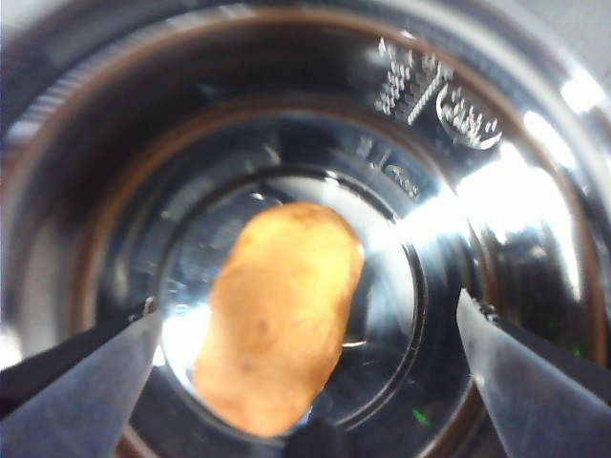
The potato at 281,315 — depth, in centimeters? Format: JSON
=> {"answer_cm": 15.7}
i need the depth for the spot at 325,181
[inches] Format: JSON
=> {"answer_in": 9.4}
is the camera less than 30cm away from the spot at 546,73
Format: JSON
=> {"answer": true}
